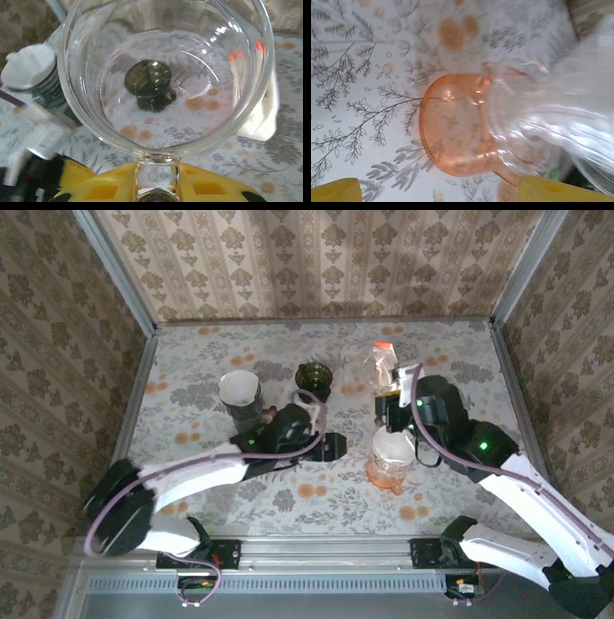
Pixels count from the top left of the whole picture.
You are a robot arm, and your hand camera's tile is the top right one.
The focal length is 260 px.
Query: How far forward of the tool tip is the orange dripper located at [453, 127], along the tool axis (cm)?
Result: Around 16.5 cm.
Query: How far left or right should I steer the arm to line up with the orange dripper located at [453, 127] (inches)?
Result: Right by 0.7 in.
